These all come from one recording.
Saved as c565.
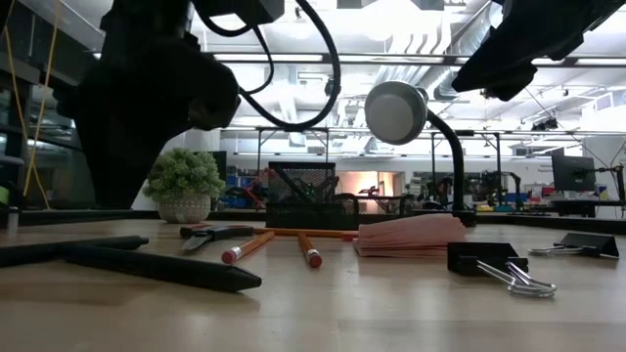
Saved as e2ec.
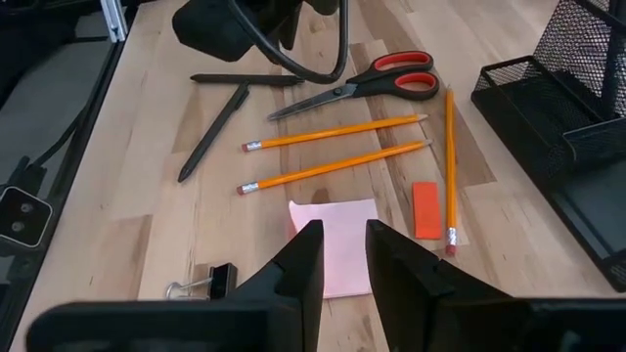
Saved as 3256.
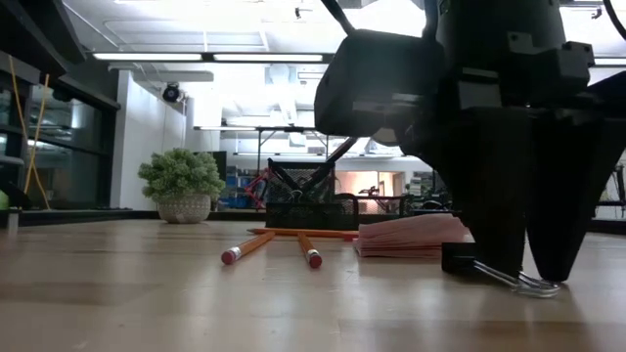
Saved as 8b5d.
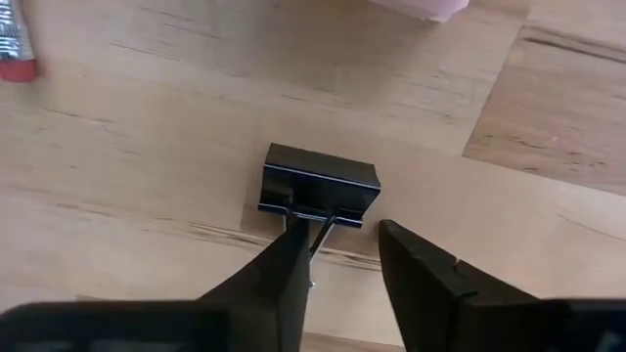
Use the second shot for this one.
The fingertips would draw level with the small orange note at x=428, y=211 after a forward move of 14 centimetres.
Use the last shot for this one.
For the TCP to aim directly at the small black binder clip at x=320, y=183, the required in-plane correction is 1 centimetre left and 2 centimetres up.
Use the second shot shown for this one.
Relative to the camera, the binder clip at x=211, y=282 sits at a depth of 24 centimetres.
